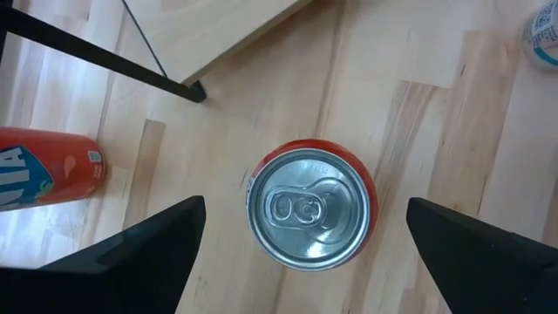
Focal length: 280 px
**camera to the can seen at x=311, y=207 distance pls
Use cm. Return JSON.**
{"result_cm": 12.4}

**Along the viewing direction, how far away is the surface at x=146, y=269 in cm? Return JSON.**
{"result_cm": 6.8}

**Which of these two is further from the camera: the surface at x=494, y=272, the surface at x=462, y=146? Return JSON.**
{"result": "surface at x=462, y=146"}

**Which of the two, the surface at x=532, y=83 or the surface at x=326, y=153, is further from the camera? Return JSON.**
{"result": "surface at x=532, y=83"}

